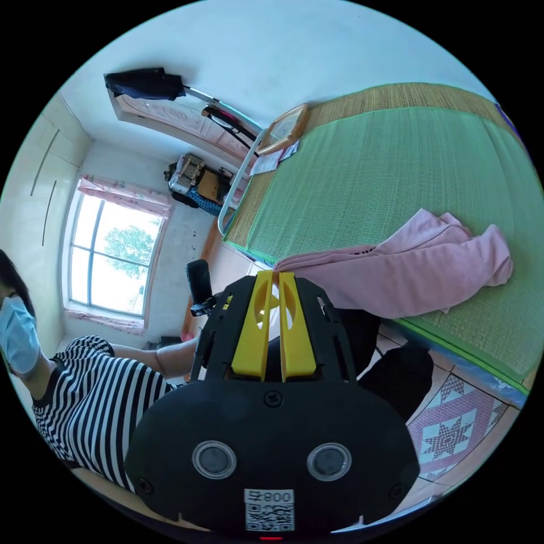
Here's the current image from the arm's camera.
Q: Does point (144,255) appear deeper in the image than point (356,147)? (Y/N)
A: Y
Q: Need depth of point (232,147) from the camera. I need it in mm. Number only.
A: 1706
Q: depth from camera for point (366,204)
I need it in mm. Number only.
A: 409
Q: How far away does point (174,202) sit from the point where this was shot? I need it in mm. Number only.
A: 2652
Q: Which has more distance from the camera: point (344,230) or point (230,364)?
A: point (344,230)
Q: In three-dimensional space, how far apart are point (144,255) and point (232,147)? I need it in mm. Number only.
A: 2821
